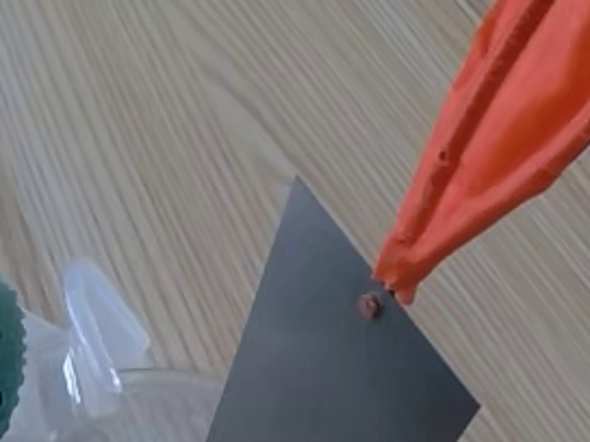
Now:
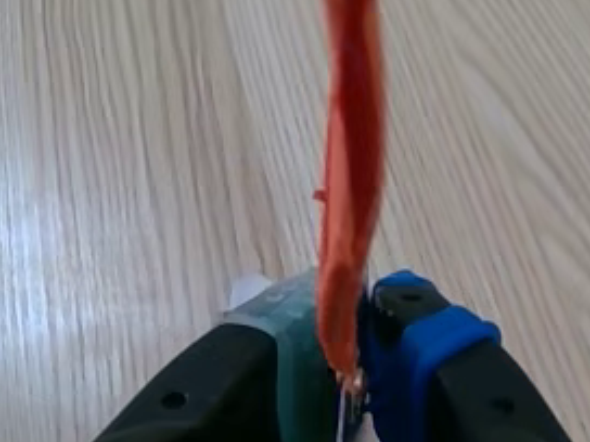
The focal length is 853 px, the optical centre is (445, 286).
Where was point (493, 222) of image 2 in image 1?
[248, 225]
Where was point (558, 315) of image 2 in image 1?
hidden
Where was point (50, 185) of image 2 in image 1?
out of view
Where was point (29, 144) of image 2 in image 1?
out of view
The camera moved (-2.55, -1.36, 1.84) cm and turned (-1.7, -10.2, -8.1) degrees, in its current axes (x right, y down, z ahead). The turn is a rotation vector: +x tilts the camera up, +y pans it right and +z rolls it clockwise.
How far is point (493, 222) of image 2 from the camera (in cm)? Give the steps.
In image 1: (248, 225)
Lens distortion: small
With the camera's turn undone = (248, 225) rotated by (1.7, 10.2, 8.1) degrees = (414, 185)
Shift in x = 414 - 493 = -79 px
Pixels from centre = 414 - 445 = -31 px
Depth = (focal length × move right - pixels from centre × move ahead) / shift = (853 × (-2.55) - (-31) × 1.84) / (-79) = (-2175.15 - (-57.04)) / (-79) = -2118.11 / (-79) = 26.8 cm
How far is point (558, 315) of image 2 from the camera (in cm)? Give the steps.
In image 1: hidden, so can't triangulate
Estimated depth ≈ 25.1 cm
